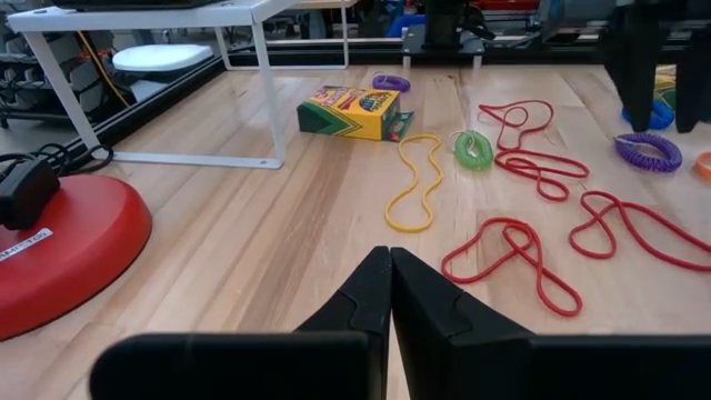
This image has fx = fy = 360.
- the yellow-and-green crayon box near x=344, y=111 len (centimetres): 13
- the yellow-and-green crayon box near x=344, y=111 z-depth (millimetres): 372
